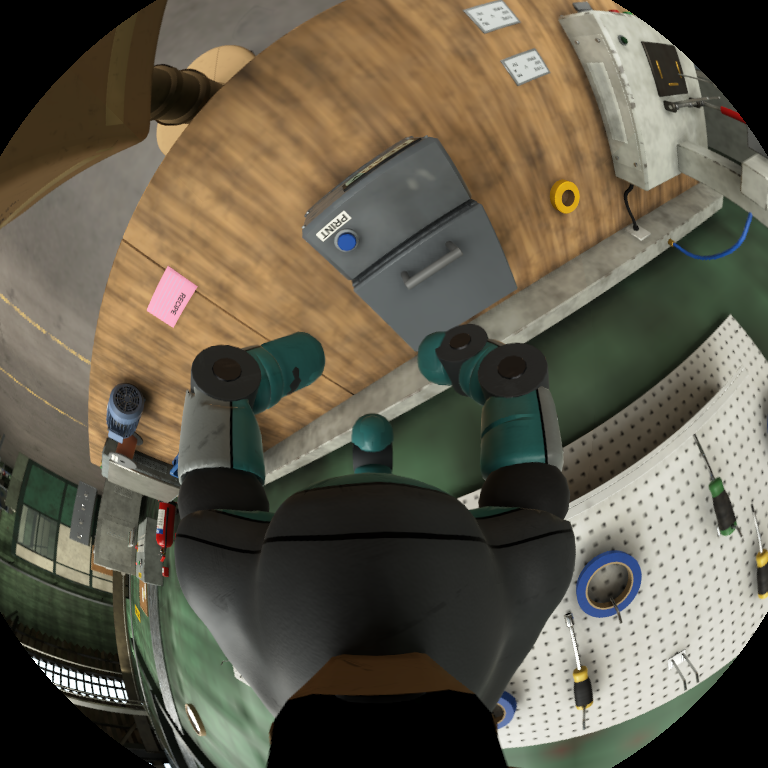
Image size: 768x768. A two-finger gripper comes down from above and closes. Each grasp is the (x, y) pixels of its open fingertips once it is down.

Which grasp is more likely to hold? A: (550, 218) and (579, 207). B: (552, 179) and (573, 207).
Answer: B

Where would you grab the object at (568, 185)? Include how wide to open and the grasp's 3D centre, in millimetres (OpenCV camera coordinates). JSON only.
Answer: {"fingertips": [[556, 214], [568, 176]], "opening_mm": 90, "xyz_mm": [354, -374, 357]}

